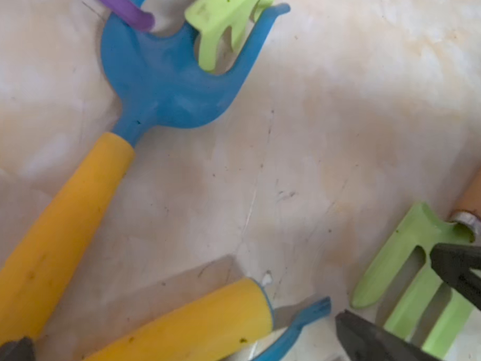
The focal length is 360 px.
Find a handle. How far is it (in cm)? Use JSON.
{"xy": [9, 314], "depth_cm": 12.4}
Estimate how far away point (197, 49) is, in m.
0.175
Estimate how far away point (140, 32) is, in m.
0.171
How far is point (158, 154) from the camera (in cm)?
17.7
